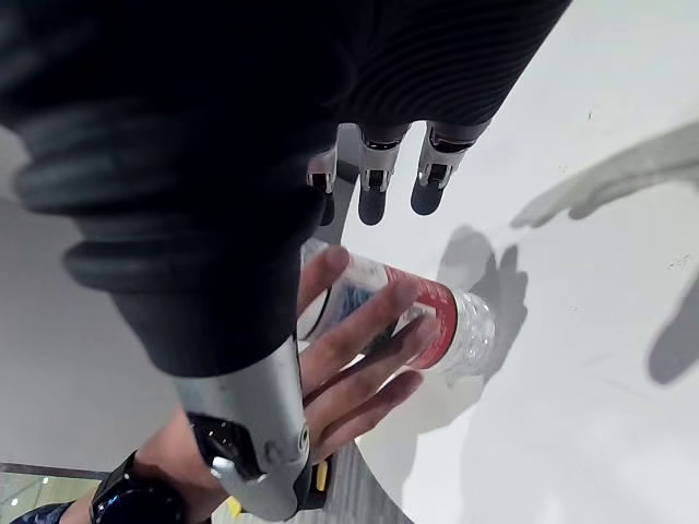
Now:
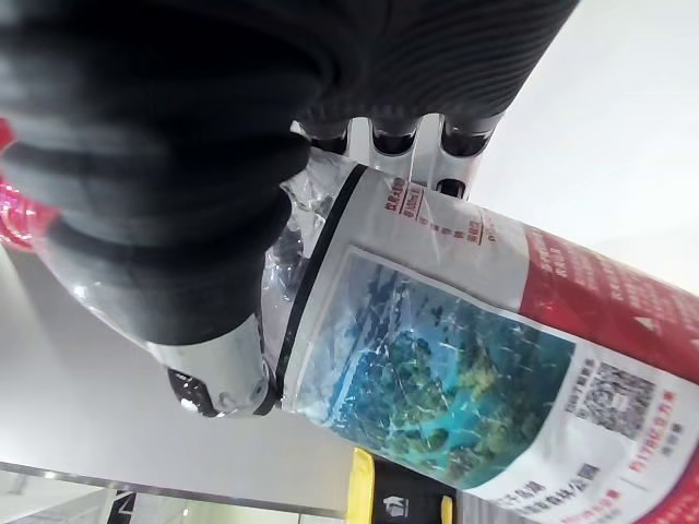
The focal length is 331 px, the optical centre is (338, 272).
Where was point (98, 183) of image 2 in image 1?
on the gripper
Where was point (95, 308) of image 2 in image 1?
moved
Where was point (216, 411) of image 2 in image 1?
on the gripper
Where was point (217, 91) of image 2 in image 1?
on the gripper
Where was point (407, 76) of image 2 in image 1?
on the gripper
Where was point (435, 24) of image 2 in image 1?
on the gripper
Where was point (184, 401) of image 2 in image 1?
on the gripper
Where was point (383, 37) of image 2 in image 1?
on the gripper
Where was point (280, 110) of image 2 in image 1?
on the gripper
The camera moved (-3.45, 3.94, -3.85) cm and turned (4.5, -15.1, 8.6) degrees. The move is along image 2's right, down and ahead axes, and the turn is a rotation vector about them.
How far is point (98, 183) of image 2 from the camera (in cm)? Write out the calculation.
In image 1: it moves with the camera, so can't triangulate
Depth ≈ 4.2 cm
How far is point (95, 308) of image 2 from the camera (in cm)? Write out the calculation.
In image 1: it moved, so can't triangulate
Depth ≈ 5.6 cm
